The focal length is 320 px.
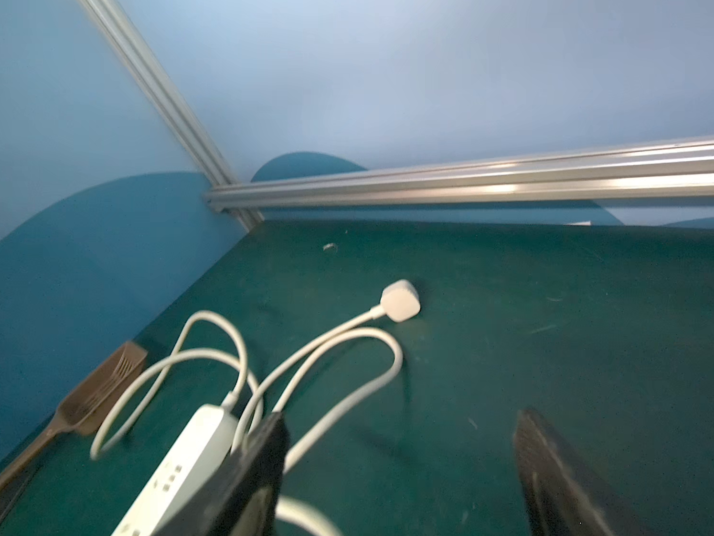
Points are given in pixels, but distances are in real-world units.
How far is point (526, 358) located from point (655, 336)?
3.55 inches

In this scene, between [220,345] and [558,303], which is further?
[220,345]

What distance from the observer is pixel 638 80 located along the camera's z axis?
0.752 feet

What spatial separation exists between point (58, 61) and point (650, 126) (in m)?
0.760

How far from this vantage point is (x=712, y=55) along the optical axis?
0.197 m

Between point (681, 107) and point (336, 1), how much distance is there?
336 mm

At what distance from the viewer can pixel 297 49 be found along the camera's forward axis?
0.403m

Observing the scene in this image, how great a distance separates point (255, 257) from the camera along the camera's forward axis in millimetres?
599

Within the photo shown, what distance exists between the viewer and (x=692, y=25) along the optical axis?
0.638 feet

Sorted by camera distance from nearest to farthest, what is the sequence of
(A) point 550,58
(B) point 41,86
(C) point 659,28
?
(C) point 659,28 → (A) point 550,58 → (B) point 41,86

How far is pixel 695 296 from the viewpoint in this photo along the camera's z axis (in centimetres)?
21.6

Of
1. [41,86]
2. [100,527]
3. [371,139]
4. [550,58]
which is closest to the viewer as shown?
[550,58]

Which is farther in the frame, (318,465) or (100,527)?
(100,527)

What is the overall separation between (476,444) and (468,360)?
0.210 ft

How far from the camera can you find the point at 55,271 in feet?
1.754

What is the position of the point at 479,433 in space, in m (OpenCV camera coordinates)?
(0.089, 0.110, 0.225)

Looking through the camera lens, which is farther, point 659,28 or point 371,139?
point 371,139

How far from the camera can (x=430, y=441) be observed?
0.777 feet

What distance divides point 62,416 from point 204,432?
26.3 centimetres

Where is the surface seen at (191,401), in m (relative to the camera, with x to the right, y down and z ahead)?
(-0.181, 0.138, 0.390)

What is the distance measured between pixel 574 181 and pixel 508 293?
4.29 inches

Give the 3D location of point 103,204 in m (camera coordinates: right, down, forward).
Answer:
(-0.402, -0.097, 0.567)

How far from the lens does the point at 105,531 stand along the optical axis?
0.318 meters
